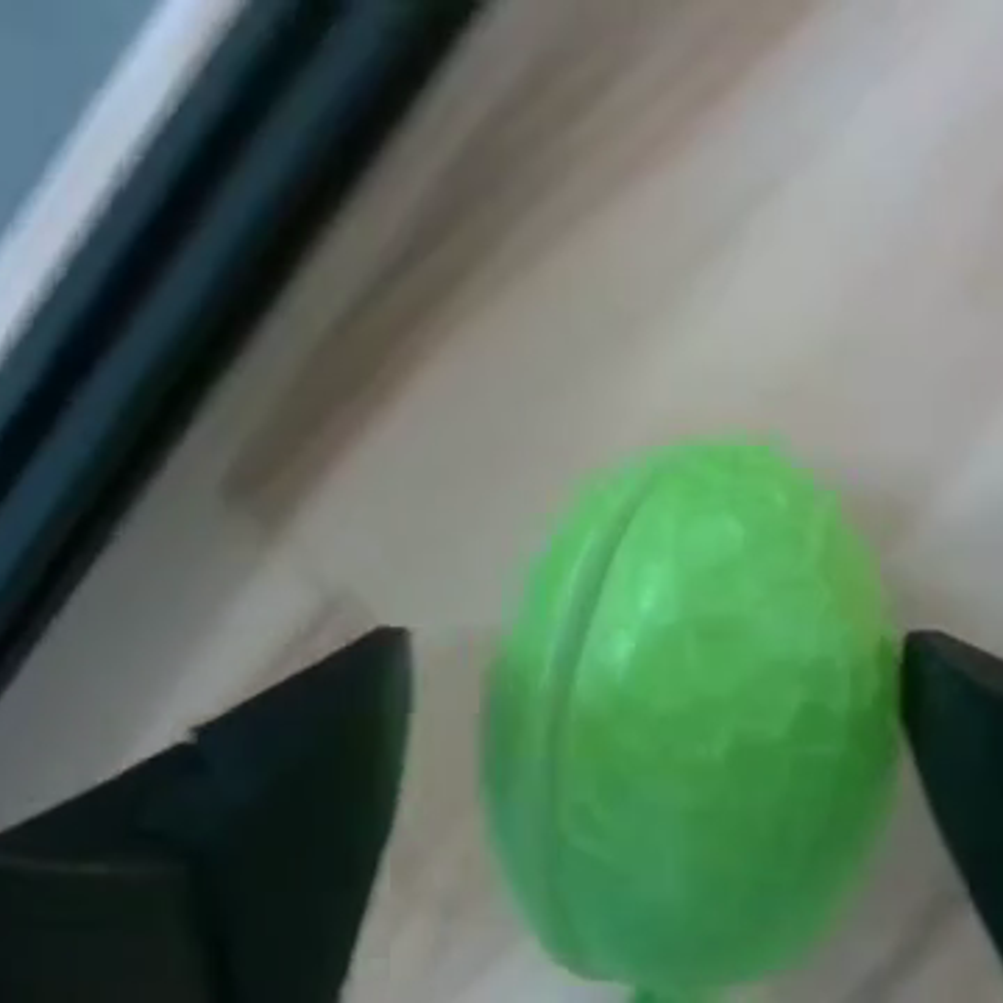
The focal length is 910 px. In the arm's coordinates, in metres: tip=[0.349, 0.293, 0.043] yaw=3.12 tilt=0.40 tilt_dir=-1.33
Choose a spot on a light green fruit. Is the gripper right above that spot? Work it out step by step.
Light green fruit: pixel (695, 711)
Where the gripper would land: (659, 667)
Offset right in the picture: about 0.004 m
Offset up in the picture: about -0.004 m
Picture right, in the arm's axes = (cos(yaw), sin(yaw)) = (cos(3.12), sin(3.12)) = (-1.000, 0.022)
Picture up, in the arm's axes = (-sin(yaw), cos(yaw)) = (-0.022, -1.000)
Move = offset right * picture right + offset up * picture up = 0.004 * (-1.000, 0.022) + (-0.004) * (-0.022, -1.000) = (-0.004, 0.004) m
New position = tip + move = (0.349, 0.293) + (-0.004, 0.004) = (0.345, 0.297) m
Distance to move = sqrt((-0.004)^2 + 0.004^2) = 0.006 m
Lined up (within 0.02 m)? 0.006 < 0.02, so yes
